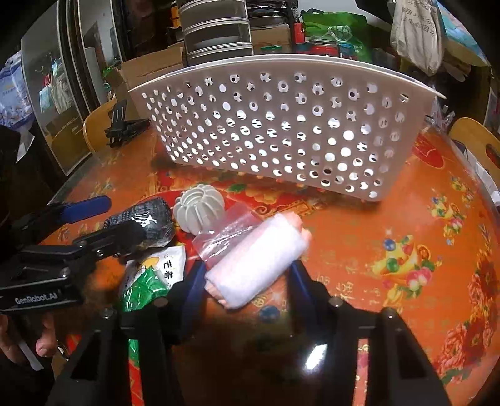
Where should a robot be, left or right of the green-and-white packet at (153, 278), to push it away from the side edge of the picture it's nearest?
left
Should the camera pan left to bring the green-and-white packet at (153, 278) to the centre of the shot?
yes
